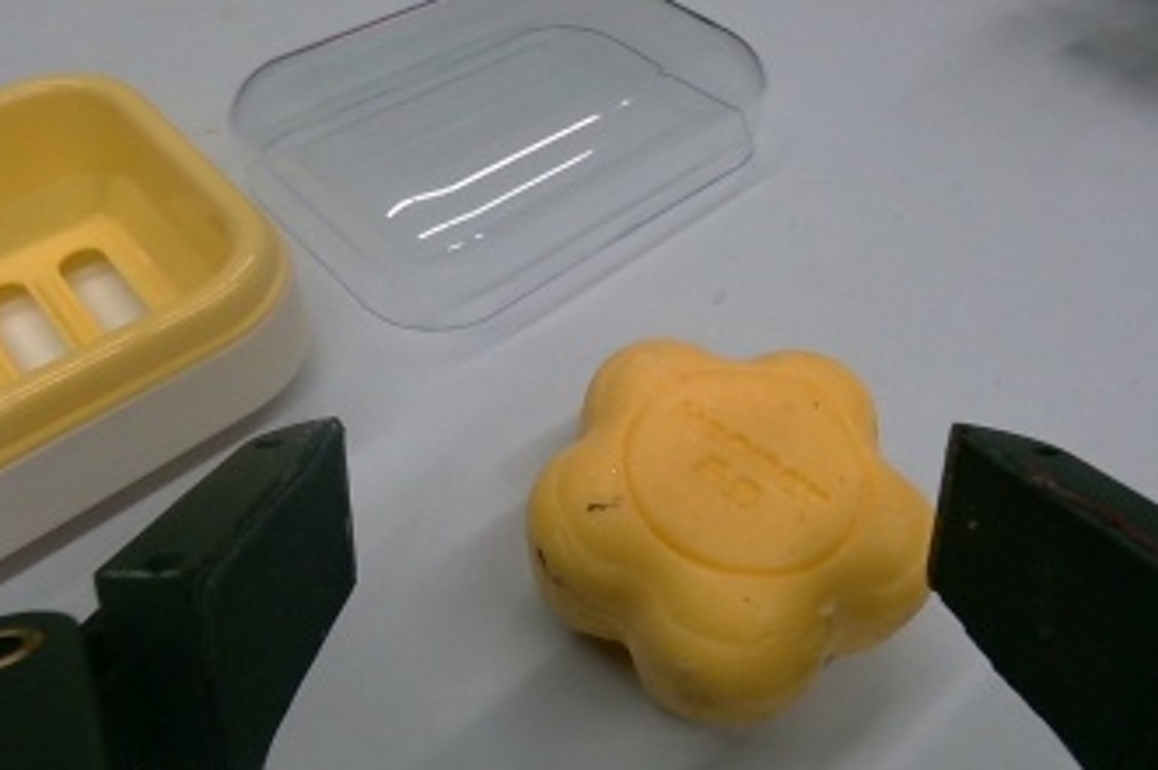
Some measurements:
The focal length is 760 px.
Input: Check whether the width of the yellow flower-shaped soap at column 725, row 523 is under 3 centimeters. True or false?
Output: False.
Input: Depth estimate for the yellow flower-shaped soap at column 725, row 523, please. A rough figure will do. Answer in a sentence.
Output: The scene depth at the yellow flower-shaped soap at column 725, row 523 is 11 centimeters.
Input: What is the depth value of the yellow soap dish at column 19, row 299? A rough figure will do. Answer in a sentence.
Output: From the lens, the yellow soap dish at column 19, row 299 is about 17 centimeters away.
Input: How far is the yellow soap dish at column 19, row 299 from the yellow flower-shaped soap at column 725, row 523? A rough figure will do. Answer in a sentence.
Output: Measured in 3D, the distance from the yellow soap dish at column 19, row 299 to the yellow flower-shaped soap at column 725, row 523 is 16 centimeters.
